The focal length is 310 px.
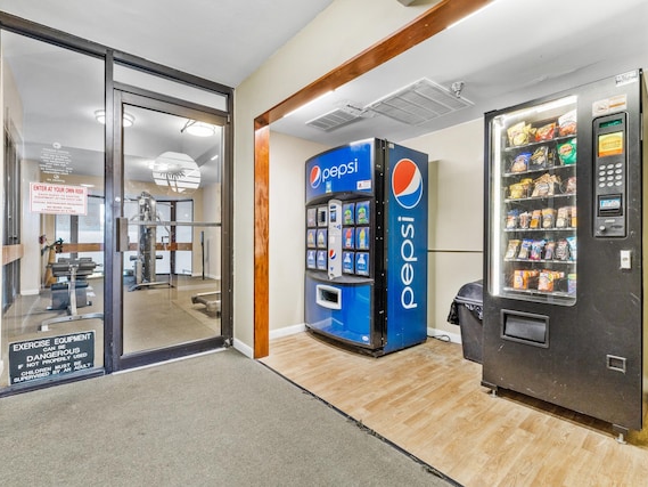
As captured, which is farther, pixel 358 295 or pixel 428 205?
pixel 428 205

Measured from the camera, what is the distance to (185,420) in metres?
1.98

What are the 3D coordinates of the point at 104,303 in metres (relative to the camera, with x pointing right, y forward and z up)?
(-1.89, 2.62, -0.52)

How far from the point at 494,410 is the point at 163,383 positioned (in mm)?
2533

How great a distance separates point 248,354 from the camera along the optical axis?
3.13 m

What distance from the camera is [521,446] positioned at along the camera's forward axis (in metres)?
1.87

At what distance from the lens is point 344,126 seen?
3.80m

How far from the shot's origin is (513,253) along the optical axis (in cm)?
255

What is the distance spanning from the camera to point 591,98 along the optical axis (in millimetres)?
2050

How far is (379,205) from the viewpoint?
3.29m

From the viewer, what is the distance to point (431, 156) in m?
4.05

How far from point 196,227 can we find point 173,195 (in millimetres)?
393

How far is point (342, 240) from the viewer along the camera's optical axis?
3.59 m

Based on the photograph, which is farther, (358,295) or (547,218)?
(358,295)

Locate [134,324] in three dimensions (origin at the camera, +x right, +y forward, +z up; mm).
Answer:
(-2052, 3315, -877)

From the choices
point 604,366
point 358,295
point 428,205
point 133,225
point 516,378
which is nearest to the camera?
point 604,366

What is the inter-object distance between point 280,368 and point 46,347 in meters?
1.89

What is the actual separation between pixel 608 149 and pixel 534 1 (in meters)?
1.00

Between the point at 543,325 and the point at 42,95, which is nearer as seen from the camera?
the point at 543,325

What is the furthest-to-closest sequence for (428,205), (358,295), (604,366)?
(428,205) > (358,295) > (604,366)

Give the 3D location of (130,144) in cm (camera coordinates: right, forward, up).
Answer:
(-182, 288, 93)

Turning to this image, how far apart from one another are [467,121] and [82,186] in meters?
3.98

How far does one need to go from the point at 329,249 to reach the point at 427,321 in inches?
61.7
